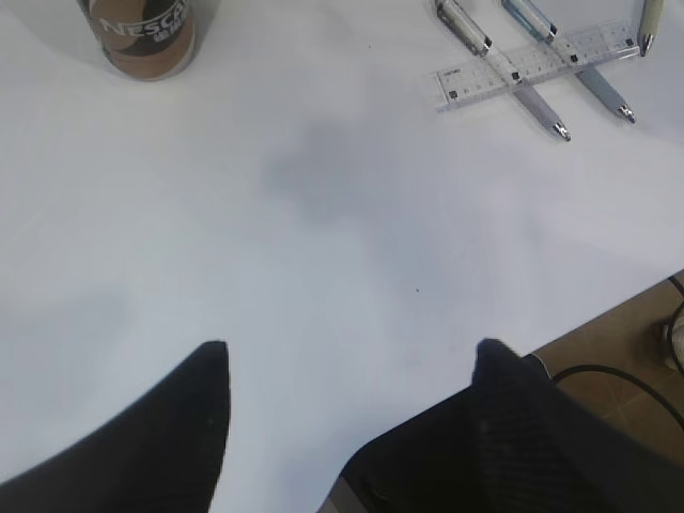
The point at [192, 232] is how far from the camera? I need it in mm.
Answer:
Around 326 millimetres.
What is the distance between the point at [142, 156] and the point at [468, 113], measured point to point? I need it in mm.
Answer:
Around 222 millimetres, point to point.
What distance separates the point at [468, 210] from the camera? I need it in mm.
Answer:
The point at [468, 210] sits about 362 millimetres away.
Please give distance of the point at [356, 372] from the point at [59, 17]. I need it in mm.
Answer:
They're about 290 millimetres apart.
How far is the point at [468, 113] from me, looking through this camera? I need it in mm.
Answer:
It's about 375 millimetres away.
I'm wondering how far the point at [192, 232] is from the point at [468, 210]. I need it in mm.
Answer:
Straight line: 184 millimetres.
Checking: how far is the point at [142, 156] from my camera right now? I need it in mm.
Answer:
Maybe 328 millimetres.
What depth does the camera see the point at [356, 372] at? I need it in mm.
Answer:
I'd estimate 330 millimetres.
